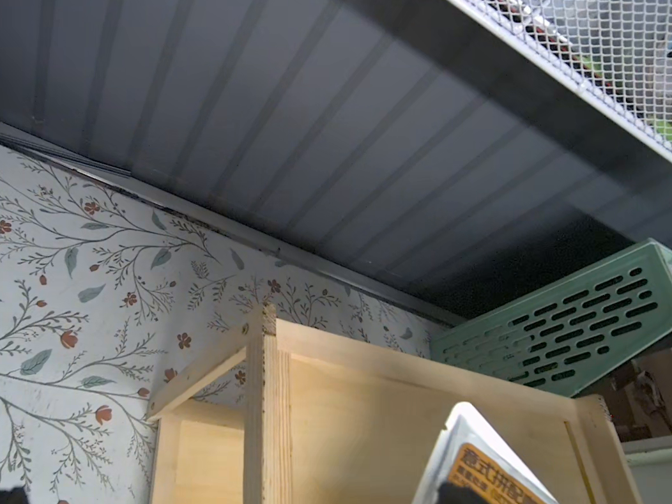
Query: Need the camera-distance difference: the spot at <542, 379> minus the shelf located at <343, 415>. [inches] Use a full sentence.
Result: Taking the shelf located at <343, 415> as the reference, the spot at <542, 379> is farther away by 11.4 inches.
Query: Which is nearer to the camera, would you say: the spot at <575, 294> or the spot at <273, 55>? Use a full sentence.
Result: The nearer to the camera, of the spot at <575, 294> and the spot at <273, 55>, is the spot at <273, 55>.
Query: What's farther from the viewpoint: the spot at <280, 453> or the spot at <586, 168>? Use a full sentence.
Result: When the spot at <280, 453> and the spot at <586, 168> are compared by camera distance, the farther is the spot at <586, 168>.
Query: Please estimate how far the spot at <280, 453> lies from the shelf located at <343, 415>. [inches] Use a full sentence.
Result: The distance of the spot at <280, 453> from the shelf located at <343, 415> is about 2.0 inches.
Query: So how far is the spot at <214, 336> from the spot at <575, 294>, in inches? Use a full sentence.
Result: The real-world distance between the spot at <214, 336> and the spot at <575, 294> is approximately 15.3 inches.
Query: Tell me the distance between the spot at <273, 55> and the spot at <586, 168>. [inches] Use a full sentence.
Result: The actual distance between the spot at <273, 55> and the spot at <586, 168> is close to 13.8 inches.
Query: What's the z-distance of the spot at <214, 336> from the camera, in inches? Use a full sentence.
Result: From the lens, the spot at <214, 336> is about 18.0 inches away.
